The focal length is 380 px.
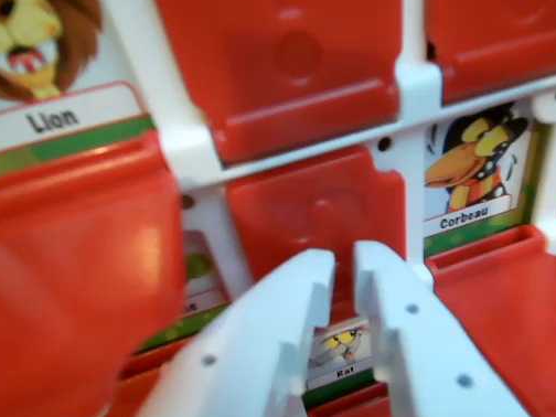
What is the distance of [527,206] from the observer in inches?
3.00

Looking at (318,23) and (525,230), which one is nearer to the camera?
(318,23)

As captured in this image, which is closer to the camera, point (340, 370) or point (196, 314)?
point (196, 314)

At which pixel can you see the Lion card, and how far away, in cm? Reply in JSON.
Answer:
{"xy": [31, 85], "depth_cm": 4.9}

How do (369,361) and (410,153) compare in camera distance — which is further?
(369,361)

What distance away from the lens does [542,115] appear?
2.38 inches

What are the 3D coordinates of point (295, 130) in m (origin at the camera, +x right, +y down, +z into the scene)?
(0.002, -0.010, 0.049)

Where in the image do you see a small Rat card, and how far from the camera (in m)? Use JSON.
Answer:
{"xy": [341, 354], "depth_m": 0.092}

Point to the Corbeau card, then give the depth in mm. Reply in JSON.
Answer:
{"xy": [472, 170], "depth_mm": 70}

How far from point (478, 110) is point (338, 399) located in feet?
0.248

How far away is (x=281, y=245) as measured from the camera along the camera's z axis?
6.0 cm

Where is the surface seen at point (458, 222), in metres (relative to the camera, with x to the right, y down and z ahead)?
(0.038, 0.003, 0.077)

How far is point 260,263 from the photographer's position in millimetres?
62

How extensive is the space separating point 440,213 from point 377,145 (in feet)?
0.081

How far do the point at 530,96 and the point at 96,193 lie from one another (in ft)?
0.215

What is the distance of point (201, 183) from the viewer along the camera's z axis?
0.166 ft

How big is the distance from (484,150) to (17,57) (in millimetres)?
72

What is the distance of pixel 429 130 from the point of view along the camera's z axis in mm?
64

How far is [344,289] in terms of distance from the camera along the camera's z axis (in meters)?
0.069

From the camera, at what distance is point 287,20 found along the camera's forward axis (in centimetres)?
4.3
